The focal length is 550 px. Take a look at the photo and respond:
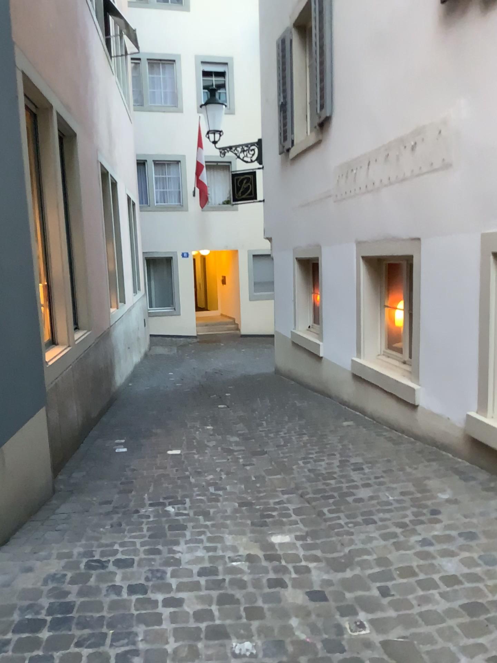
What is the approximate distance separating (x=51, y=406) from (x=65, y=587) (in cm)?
186

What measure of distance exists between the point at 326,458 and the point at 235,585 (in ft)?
6.15

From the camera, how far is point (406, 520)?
2.85 meters

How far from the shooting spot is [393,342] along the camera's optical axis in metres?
4.85

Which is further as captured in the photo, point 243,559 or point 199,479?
point 199,479

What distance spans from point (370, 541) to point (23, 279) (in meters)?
2.33

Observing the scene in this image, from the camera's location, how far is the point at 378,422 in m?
4.96

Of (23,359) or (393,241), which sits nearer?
(23,359)

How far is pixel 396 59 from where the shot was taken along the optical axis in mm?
4363

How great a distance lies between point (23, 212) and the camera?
318 centimetres

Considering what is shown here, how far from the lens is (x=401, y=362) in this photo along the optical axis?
4707 millimetres

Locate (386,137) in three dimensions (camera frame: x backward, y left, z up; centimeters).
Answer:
(-460, -116, 157)

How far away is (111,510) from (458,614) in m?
1.86

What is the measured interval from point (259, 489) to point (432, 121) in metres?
2.81

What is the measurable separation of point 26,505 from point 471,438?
9.12 ft

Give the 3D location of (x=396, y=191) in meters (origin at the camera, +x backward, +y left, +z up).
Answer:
(-4.62, -1.25, 1.11)

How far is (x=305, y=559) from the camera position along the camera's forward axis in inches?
98.8

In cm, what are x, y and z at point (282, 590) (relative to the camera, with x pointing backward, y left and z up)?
(-225, -14, -109)

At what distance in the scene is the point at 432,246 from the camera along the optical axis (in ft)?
13.1

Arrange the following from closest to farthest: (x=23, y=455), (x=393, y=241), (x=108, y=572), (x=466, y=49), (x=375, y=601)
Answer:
(x=375, y=601), (x=108, y=572), (x=23, y=455), (x=466, y=49), (x=393, y=241)

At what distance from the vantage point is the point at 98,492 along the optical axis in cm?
342

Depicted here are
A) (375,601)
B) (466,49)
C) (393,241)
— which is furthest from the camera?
(393,241)

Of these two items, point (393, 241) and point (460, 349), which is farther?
point (393, 241)
